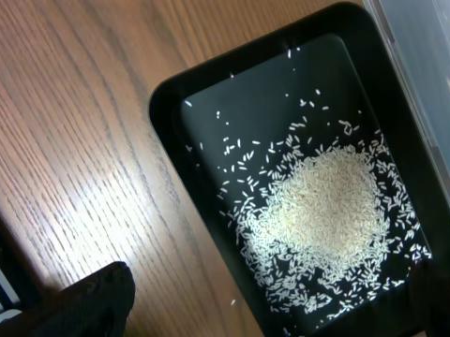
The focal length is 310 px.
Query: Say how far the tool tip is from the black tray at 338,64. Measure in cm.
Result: 22.3
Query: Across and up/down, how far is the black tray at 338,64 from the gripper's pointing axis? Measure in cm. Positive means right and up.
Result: [6.1, 3.7]
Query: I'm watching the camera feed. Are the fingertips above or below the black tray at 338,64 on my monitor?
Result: below
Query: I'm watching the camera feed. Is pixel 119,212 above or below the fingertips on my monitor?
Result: above
